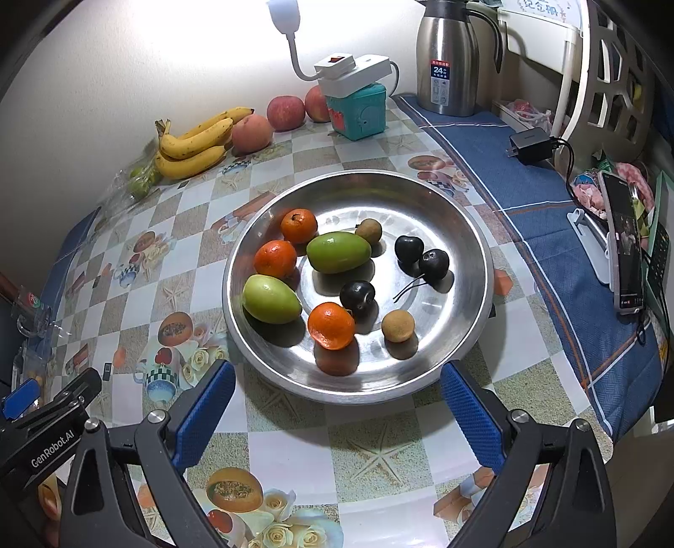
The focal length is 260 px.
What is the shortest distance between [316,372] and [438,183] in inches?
10.12

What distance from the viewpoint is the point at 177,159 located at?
0.379 metres

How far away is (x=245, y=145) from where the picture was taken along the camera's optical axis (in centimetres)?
37.0

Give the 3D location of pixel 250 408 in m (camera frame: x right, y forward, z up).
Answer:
(-0.070, 0.188, -0.098)

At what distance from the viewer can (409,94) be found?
1.464 ft

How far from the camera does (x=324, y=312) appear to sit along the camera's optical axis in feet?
0.607

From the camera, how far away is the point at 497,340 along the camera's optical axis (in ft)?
0.599

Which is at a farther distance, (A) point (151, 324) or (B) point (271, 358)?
(A) point (151, 324)

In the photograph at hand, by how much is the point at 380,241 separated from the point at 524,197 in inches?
8.47

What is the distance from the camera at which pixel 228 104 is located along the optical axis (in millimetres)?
404

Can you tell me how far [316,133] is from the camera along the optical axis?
0.389m

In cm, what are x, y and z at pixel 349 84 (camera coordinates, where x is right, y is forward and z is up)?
(1.9, 26.6, 27.6)

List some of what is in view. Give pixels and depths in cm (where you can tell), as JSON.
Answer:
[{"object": "phone", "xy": [624, 245]}, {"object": "steel thermos", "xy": [451, 59]}, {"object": "teal box", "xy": [358, 111], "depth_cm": 31.0}]

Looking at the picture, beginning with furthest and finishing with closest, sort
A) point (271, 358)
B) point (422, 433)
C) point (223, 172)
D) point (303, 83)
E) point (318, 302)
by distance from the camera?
point (303, 83) → point (223, 172) → point (318, 302) → point (271, 358) → point (422, 433)

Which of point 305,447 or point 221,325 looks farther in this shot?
point 221,325

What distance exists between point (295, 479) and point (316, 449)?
0.098ft

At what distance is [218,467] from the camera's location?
0.161m

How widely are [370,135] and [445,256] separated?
26.9 centimetres
